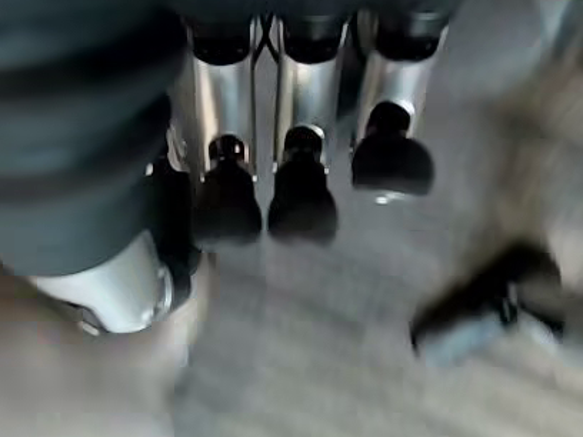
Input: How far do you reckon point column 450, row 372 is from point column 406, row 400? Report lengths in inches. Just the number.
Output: 3.2
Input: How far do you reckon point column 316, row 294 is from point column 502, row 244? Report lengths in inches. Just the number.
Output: 10.3
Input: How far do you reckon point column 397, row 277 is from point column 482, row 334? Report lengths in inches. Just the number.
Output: 5.0
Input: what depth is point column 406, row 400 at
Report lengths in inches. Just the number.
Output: 28.1
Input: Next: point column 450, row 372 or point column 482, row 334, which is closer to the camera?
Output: point column 482, row 334
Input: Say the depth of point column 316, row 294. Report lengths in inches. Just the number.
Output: 26.8
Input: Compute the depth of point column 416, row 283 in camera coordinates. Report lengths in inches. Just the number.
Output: 26.3
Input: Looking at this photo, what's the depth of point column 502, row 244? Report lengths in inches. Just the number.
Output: 25.5
